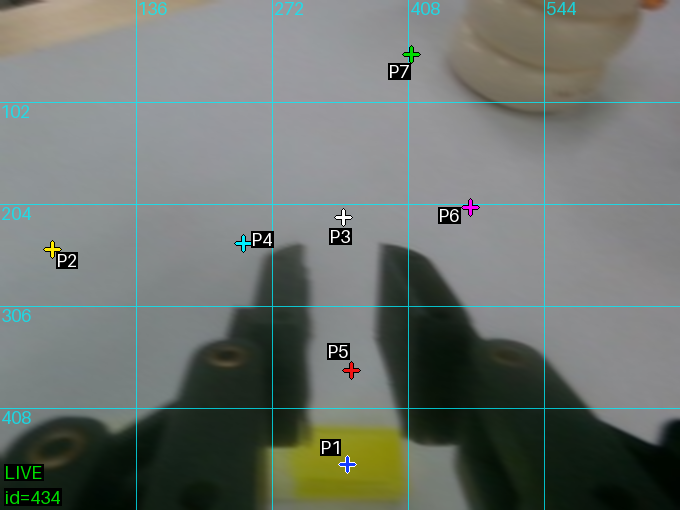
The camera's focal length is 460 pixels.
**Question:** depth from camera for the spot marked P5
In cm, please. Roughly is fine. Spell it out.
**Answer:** nineteen centimetres

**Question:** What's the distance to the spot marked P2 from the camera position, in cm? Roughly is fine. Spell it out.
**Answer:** twenty centimetres

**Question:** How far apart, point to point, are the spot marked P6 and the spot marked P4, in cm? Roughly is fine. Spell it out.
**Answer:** twelve centimetres

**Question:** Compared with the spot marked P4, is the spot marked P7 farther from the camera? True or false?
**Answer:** true

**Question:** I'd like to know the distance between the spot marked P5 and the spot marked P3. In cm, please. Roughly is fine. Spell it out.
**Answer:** eight centimetres

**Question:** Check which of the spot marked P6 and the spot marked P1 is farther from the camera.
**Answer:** the spot marked P6

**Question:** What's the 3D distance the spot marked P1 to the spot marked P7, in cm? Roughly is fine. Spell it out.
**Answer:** twenty-nine centimetres

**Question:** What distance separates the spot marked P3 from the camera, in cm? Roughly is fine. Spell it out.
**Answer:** twenty-four centimetres

